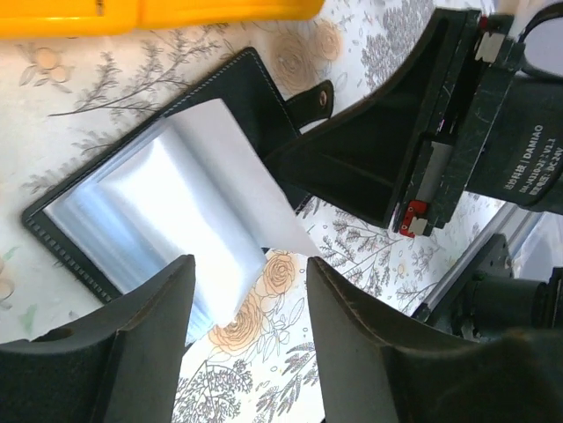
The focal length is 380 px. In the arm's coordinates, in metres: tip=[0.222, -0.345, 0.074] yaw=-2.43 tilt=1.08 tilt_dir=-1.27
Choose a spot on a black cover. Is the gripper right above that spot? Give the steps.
Black cover: at (272, 118)
Spot straight below the gripper: (175, 256)
Offset right in the picture ≈ 0.059 m
Offset up in the picture ≈ 0.085 m
Picture right, in the arm's axes = (cos(yaw), sin(yaw)) = (cos(-2.43), sin(-2.43)) = (-0.757, -0.653)
Picture up, in the arm's axes = (-sin(yaw), cos(yaw)) = (0.653, -0.757)
Move = offset right × picture right + offset up × picture up = 0.059 × (-0.757, -0.653) + 0.085 × (0.653, -0.757) = (0.011, -0.103) m
Goal = tip + move = (0.222, -0.345) + (0.011, -0.103) = (0.233, -0.448) m
Distance to move = √(0.011² + (-0.103)²) = 0.104 m
Lined up (within 0.02 m)? 0.104 ≥ 0.02, so no
